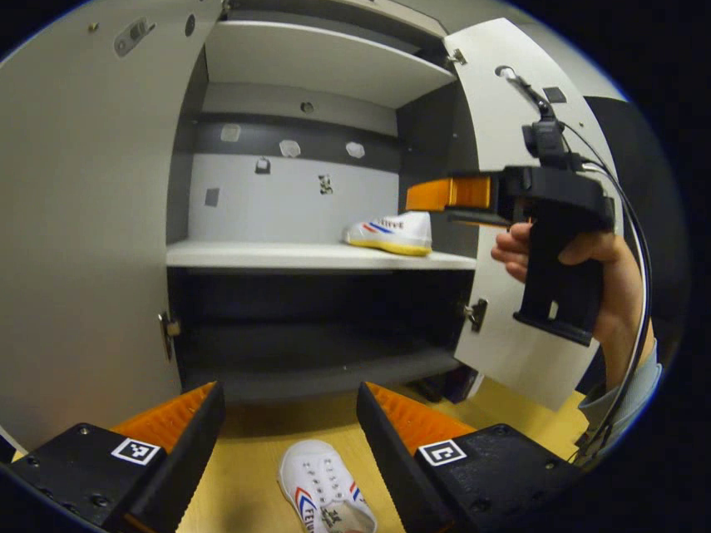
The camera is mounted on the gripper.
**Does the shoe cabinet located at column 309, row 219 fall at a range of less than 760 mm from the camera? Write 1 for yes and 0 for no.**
1

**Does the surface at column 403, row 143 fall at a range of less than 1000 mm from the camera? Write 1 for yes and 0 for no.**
1

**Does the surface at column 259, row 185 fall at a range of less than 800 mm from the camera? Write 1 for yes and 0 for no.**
1

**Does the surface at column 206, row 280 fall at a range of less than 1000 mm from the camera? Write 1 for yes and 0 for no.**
1

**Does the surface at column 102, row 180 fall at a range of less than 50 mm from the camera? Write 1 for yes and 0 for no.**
0

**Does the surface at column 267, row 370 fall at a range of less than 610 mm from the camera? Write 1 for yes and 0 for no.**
1

